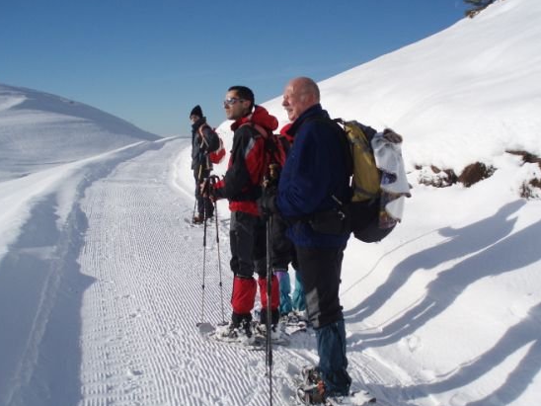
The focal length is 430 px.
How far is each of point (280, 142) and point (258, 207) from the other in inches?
21.9

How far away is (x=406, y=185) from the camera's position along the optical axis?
274cm

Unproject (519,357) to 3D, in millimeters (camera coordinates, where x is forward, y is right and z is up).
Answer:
(3218, 1890, -1167)

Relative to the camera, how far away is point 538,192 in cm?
499

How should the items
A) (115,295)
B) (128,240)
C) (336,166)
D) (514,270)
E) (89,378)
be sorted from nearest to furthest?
(336,166)
(89,378)
(514,270)
(115,295)
(128,240)

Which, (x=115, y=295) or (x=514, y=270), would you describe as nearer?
(x=514, y=270)

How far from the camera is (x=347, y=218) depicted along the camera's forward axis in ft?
9.19

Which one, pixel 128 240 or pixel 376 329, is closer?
pixel 376 329

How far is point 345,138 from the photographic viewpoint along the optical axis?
281 cm

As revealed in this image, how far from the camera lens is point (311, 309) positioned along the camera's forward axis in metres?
2.91

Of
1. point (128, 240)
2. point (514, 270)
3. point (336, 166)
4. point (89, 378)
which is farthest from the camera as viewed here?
point (128, 240)

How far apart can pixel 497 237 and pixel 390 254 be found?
46.7 inches

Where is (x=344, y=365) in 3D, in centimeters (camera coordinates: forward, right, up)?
(296, 51, -113)

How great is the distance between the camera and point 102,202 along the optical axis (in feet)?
34.3

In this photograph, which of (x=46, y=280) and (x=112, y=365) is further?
(x=46, y=280)

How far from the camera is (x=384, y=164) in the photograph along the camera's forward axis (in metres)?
2.70

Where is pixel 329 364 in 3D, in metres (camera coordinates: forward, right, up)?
(2.92, 0.40, -1.10)

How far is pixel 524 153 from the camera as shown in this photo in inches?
216

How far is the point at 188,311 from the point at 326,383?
2070mm

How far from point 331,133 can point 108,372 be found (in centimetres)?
252

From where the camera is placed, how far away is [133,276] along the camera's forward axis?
562 cm

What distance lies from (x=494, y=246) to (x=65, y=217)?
24.5ft

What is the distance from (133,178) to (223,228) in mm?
8432
